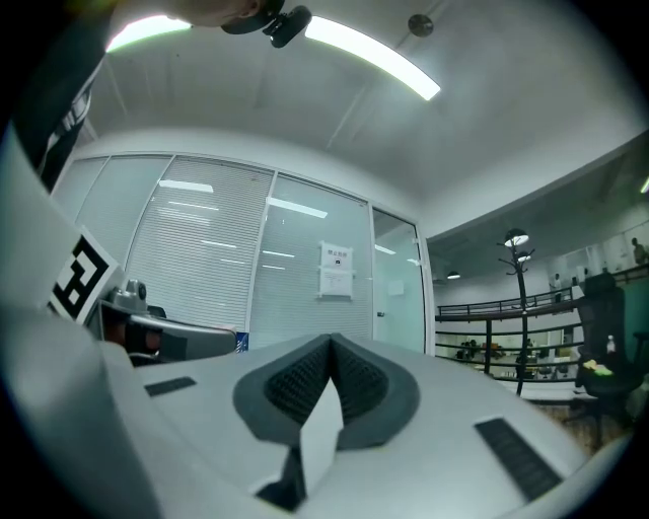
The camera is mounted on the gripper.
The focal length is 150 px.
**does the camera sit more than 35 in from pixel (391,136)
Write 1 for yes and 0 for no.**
1

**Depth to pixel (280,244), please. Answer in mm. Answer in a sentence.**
Along the camera's viewing axis, pixel (280,244) is 1233 mm out.

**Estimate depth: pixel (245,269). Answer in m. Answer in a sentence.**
The depth of pixel (245,269) is 1.075 m.

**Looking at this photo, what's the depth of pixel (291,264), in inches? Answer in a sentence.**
Pixel (291,264) lies at roughly 48.4 in from the camera.

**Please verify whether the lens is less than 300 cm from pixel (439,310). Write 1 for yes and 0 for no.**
0

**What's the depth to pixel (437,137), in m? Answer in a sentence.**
The z-distance from the camera to pixel (437,137) is 1.747 m.

